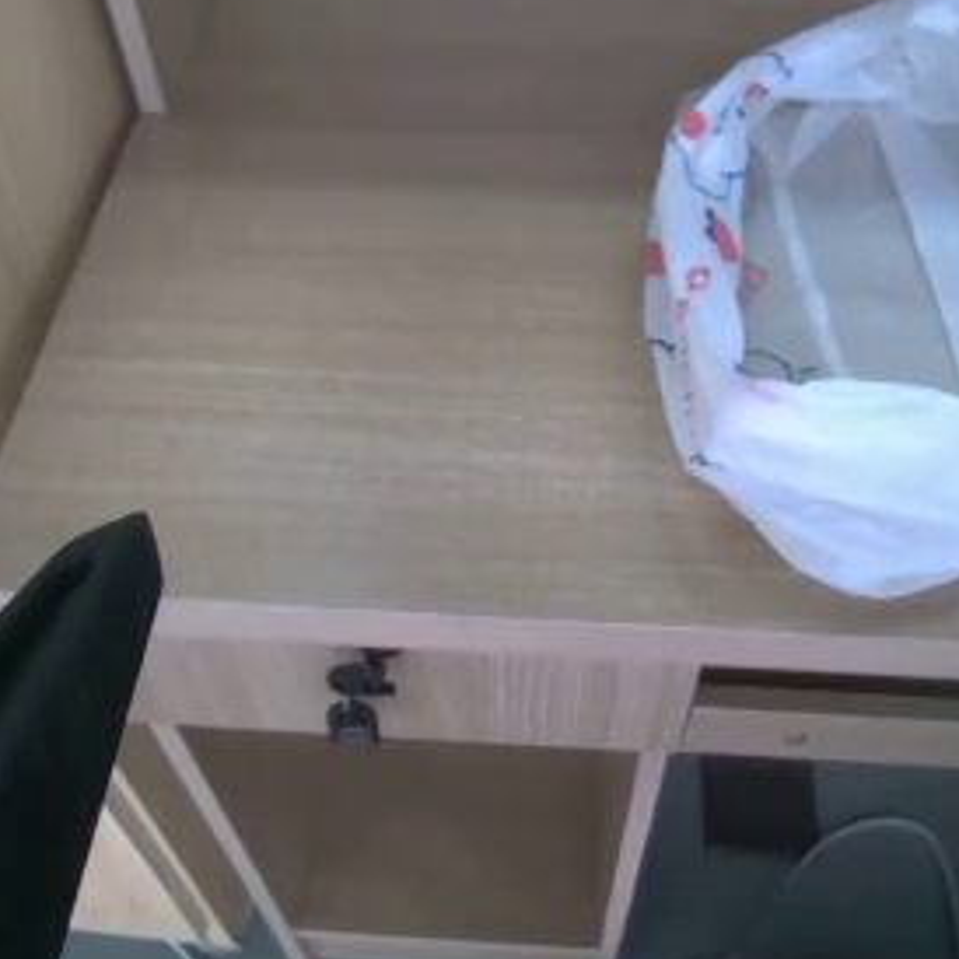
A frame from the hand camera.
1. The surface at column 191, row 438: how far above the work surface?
0.0cm
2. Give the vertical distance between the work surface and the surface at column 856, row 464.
7.2cm
